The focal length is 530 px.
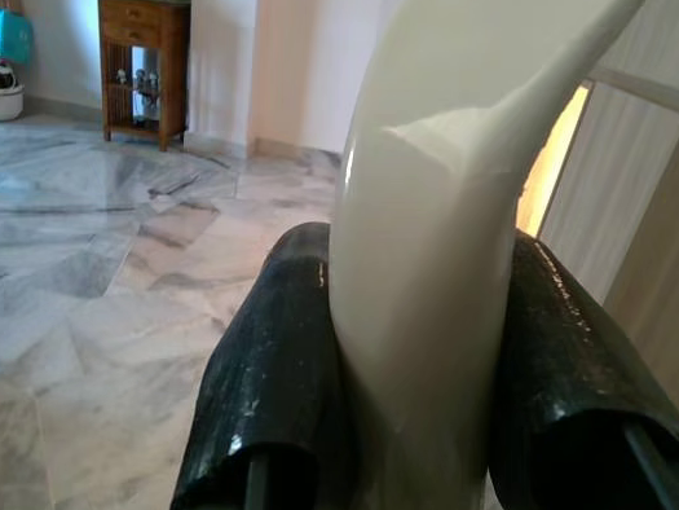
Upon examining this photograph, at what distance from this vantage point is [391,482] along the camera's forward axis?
0.065m

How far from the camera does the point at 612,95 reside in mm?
939

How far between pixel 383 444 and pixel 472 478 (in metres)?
0.013

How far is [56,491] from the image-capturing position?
904mm

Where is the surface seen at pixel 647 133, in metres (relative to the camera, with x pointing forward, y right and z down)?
(0.792, 0.468, -0.184)

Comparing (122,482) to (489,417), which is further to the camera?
(122,482)

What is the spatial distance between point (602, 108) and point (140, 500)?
109.5 centimetres

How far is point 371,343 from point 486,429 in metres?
0.020

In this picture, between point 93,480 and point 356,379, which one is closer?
point 356,379

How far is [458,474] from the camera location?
0.065 metres

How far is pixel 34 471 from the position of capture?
928 millimetres

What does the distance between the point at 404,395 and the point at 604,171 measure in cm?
95.4

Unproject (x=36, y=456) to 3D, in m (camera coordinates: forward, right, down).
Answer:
(0.954, -0.556, 0.369)

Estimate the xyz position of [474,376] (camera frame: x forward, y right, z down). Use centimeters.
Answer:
(6.0, 1.6, 1.4)

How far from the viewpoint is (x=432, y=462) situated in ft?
0.209

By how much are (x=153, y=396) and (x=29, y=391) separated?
0.821ft

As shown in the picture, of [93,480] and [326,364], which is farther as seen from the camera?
[93,480]

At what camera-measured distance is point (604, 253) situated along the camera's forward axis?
833 millimetres

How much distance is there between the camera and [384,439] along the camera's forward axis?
0.063 meters

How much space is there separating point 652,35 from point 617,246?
360 millimetres

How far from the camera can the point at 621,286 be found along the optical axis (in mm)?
767
